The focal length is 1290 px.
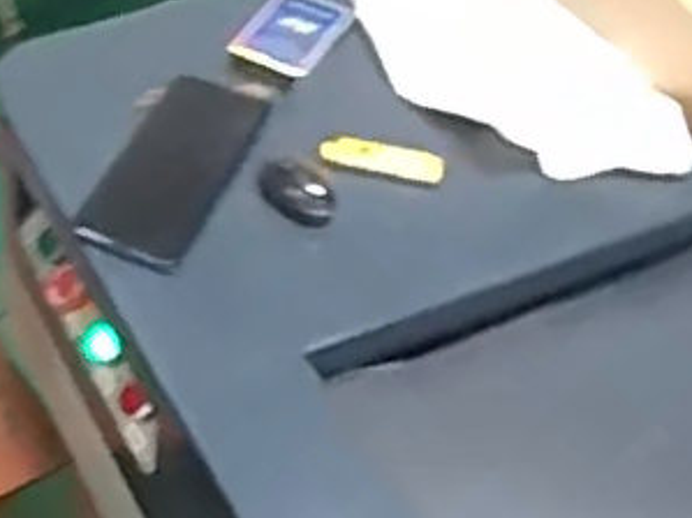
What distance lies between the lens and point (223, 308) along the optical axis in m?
0.805

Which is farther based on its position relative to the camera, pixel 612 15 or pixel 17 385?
pixel 17 385

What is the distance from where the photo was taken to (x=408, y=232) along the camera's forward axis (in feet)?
2.805

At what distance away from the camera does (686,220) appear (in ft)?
3.042

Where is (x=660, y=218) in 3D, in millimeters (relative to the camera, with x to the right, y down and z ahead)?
(202, -28, 917)

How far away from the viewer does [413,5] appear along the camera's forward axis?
100.1 centimetres

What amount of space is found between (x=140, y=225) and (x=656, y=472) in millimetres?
356

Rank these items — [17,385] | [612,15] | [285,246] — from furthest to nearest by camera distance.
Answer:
1. [17,385]
2. [612,15]
3. [285,246]

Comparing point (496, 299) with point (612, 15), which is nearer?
point (496, 299)

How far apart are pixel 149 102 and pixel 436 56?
0.214 m

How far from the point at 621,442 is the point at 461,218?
17.1 centimetres

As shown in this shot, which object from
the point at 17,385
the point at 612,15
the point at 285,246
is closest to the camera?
the point at 285,246

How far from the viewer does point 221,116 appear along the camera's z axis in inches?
34.53

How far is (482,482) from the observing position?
837mm

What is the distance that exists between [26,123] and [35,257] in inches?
4.03

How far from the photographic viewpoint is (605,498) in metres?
0.855

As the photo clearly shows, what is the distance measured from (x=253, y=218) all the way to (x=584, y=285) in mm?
223

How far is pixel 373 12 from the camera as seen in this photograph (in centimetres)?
99.4

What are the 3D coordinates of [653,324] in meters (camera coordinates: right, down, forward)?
(0.195, 0.042, 0.910)

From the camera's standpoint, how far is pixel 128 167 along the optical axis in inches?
33.01

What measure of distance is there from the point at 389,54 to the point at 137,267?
265 mm

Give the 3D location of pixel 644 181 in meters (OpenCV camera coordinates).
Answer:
(0.193, -0.053, 0.922)
